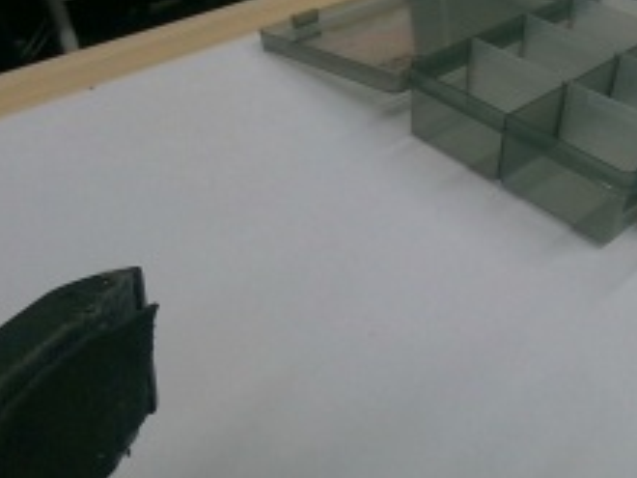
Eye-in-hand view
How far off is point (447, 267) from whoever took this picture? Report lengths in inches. 10.7in.
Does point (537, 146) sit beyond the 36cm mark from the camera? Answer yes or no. No.
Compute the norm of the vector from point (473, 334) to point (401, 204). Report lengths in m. 0.084m.
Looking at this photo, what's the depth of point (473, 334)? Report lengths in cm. 24.4cm.
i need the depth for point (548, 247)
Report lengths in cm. 27.5cm.
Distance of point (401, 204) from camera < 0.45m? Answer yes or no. Yes.
